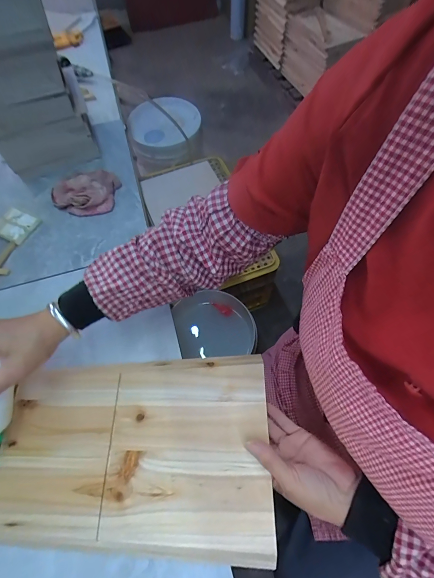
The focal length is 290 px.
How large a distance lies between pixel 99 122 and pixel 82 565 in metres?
0.806

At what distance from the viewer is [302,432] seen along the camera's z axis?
0.377 metres

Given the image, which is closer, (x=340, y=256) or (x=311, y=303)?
(x=340, y=256)

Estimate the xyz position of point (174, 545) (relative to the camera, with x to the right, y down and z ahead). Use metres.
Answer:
(-0.048, 0.288, 0.322)

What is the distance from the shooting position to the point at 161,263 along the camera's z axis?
355mm

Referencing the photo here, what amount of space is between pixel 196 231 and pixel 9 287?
37.5cm

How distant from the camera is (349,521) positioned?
300mm

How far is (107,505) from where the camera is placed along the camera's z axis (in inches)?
13.38

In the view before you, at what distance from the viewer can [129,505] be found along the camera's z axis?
338 mm

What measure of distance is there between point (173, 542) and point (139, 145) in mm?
1238

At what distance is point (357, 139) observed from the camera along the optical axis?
0.186 meters

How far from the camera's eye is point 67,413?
387 mm

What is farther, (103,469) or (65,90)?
(65,90)

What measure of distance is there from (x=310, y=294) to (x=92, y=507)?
35.2cm

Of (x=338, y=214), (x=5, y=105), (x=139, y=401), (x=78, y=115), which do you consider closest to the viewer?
(x=338, y=214)

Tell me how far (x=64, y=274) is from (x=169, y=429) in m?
0.323

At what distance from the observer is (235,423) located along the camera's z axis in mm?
372

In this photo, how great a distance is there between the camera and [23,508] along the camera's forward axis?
13.44 inches

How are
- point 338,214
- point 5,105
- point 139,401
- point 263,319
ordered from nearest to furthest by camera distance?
point 338,214
point 139,401
point 5,105
point 263,319

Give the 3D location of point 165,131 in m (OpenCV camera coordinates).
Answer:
(-0.203, -0.620, 1.129)

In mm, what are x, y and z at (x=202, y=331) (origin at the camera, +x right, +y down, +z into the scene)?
(-43, 126, 850)

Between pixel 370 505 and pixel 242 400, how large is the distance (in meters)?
0.169
